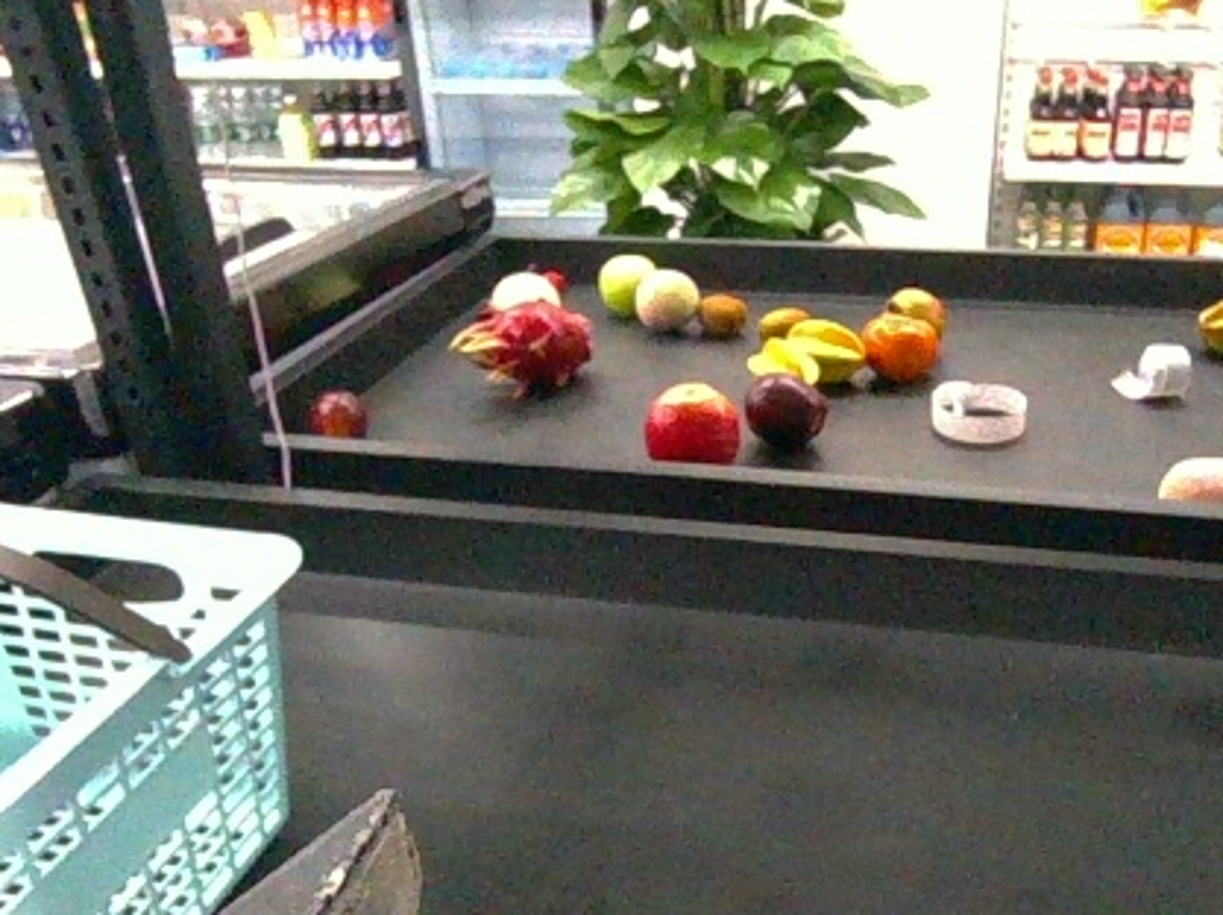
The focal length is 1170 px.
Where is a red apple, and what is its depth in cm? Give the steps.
Position in the image: (690, 426)
Endpoints: (646, 422), (740, 422)
Apparent size = 740 - 646 = 94 px
Real size ≈ 9.1 cm
Distance from the camera = focal length × real size / apparent size = 1170 × 9.1 / 94 = 113.3 cm
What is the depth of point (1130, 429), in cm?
121.4
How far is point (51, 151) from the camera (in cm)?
88.3
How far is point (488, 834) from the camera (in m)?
0.724
